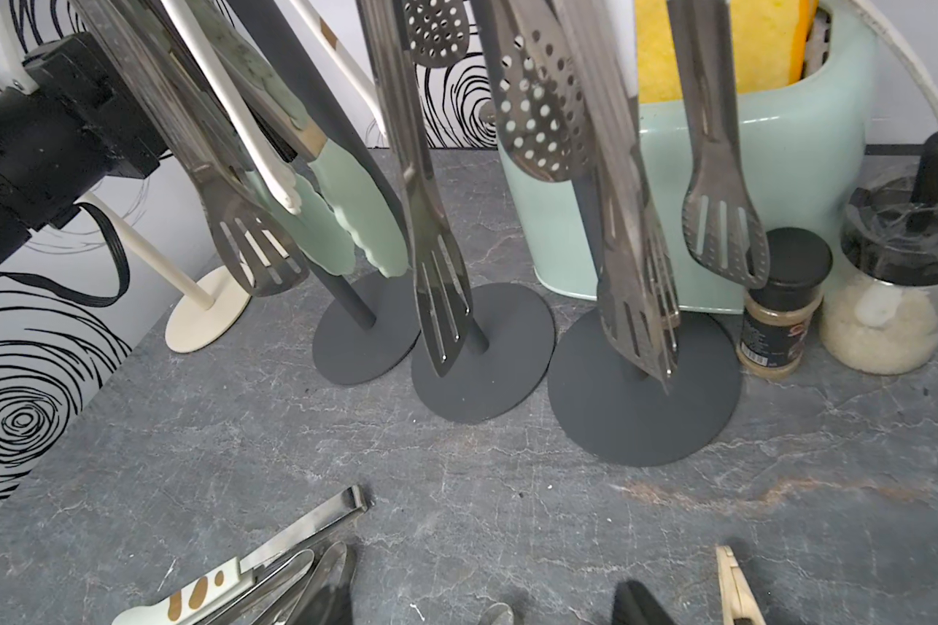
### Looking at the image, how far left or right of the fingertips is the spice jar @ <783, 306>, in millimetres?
right by 171 millimetres

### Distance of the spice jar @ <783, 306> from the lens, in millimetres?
278 millimetres

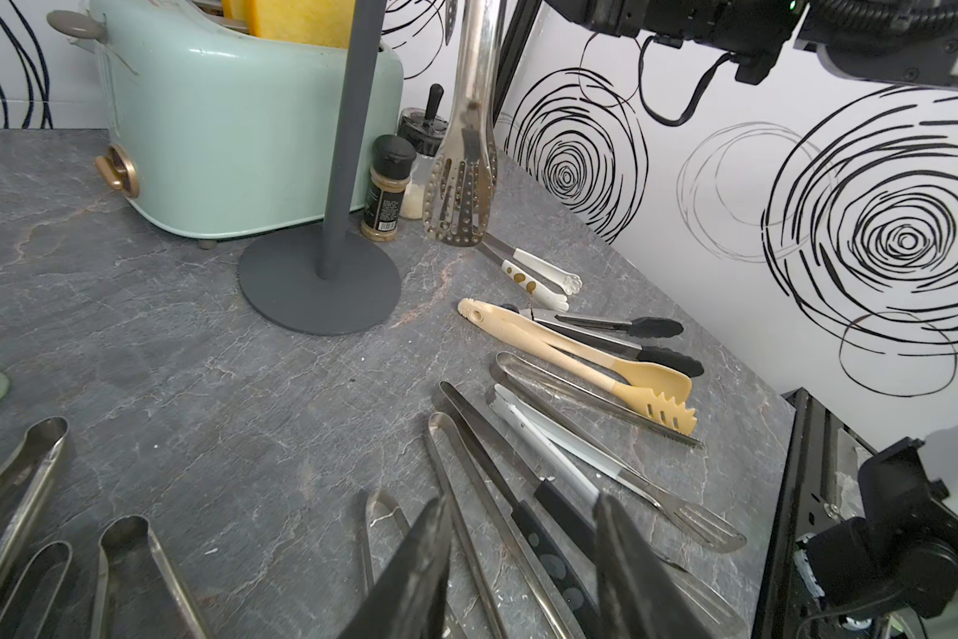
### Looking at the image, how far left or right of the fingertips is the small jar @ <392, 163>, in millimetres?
left by 125 millimetres

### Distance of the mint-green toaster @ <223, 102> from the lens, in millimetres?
291 millimetres

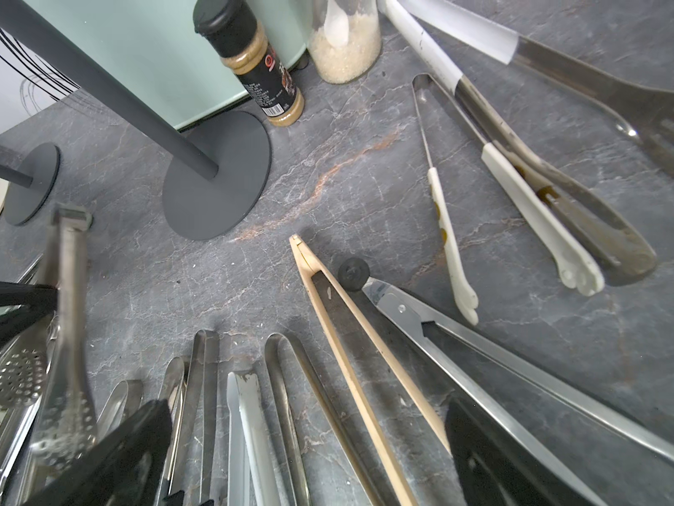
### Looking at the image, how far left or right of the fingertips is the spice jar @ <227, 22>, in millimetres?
left by 55 millimetres

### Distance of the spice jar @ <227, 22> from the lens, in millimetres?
188 millimetres

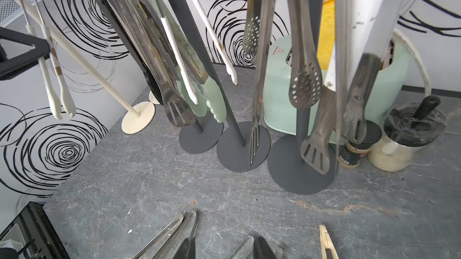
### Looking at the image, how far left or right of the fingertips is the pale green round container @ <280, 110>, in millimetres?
right by 116 millimetres

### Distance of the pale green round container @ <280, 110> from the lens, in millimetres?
380 millimetres

